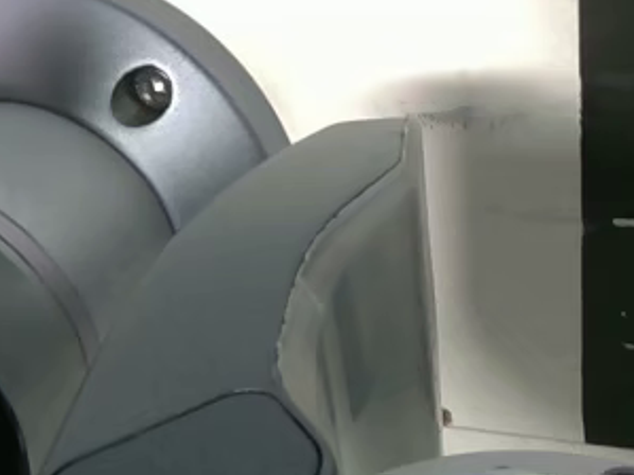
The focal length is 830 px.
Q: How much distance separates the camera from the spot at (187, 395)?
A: 3.1 inches
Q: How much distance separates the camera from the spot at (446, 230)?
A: 7.4 inches
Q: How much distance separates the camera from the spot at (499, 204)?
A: 7.1 inches
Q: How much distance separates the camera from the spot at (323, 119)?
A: 7.2 inches
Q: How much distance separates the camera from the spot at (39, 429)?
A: 6.0 inches
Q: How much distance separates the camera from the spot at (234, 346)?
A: 3.3 inches
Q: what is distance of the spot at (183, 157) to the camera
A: 7.1 inches
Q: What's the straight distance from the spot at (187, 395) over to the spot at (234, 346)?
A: 0.3 inches
